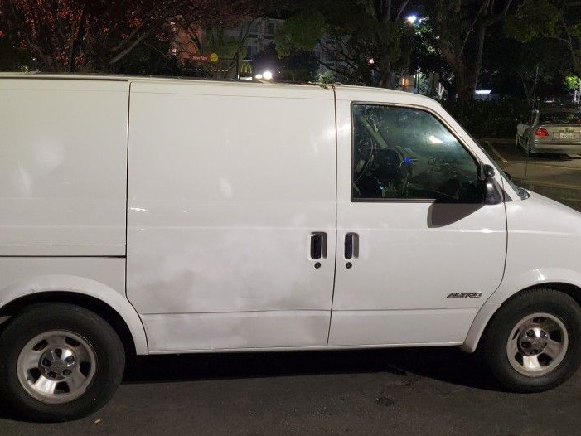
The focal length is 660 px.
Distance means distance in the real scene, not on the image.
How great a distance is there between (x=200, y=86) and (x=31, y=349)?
1.89 m

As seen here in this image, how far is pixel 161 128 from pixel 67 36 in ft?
31.6

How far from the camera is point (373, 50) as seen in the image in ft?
102

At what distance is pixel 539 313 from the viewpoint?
457 centimetres

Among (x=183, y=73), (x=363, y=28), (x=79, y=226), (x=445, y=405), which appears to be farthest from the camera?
(x=183, y=73)

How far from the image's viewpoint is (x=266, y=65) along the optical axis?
5550cm

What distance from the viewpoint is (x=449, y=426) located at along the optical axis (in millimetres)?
4155

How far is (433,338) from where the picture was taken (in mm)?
4464

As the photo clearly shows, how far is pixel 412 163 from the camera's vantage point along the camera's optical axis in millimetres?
4372

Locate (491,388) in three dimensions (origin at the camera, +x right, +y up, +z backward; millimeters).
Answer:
(1411, -1199, -4727)

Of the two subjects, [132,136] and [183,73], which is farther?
[183,73]

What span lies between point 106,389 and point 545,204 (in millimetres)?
3128

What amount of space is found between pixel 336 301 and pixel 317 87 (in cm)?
136

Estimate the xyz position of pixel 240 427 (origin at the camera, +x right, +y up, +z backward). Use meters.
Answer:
(-0.30, -1.28, -3.99)

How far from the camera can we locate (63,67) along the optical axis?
40.2ft

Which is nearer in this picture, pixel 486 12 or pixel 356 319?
pixel 356 319

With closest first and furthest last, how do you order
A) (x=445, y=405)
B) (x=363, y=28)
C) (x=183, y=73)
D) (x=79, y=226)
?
(x=79, y=226) < (x=445, y=405) < (x=363, y=28) < (x=183, y=73)

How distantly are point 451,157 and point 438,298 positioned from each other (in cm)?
93

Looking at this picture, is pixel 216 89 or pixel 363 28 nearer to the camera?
pixel 216 89

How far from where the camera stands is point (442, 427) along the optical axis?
414 centimetres

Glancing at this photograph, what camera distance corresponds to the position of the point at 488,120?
29.4 meters

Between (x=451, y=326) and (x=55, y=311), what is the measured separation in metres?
2.55

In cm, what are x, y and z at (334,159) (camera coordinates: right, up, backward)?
(27, 36, -406)
